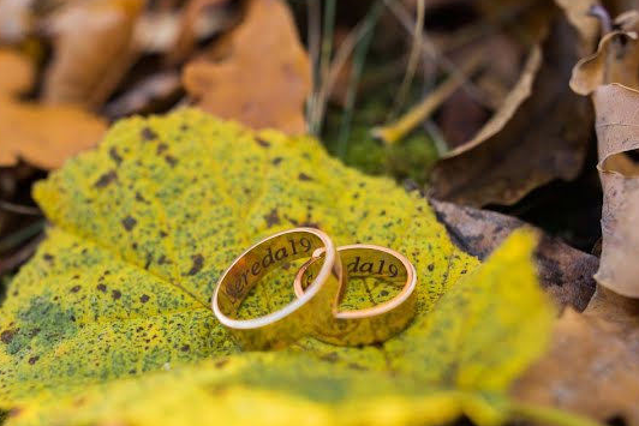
how wide the gold wedding ring located at x=294, y=311 is, in cm? Roughly is fine.
Answer: Maybe 2 cm.
The pair of gold rings located at x=315, y=292 — real length, in cm? Roughly is fine.
Answer: Maybe 3 cm.
